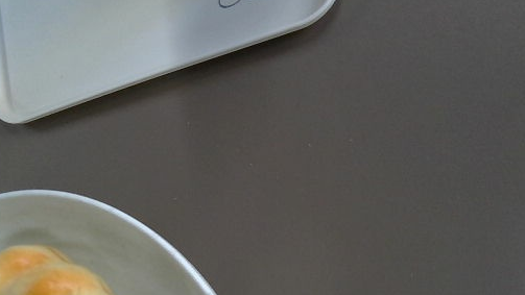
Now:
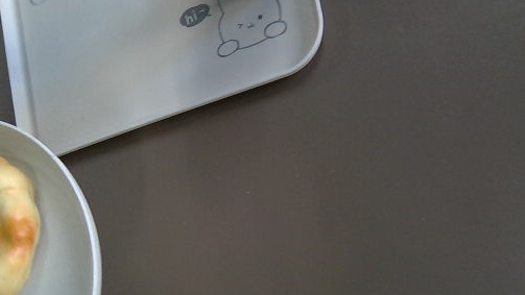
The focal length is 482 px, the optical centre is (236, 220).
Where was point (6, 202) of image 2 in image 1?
moved
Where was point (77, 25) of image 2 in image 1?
out of view
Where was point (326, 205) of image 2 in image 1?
[340, 180]
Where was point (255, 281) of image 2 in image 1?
[253, 267]
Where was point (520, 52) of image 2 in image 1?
out of view
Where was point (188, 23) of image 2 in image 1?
out of view
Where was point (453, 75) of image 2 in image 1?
[496, 30]
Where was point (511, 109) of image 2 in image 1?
out of view
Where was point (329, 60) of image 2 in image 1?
[349, 12]
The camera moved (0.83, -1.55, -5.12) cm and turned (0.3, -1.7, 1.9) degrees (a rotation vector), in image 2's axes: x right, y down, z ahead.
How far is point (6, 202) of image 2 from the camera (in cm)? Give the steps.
Match in image 1: it moved, so can't triangulate
Depth ~ 27.3 cm
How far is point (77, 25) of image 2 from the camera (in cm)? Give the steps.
Match in image 1: out of view, so can't triangulate
Depth ~ 45.6 cm
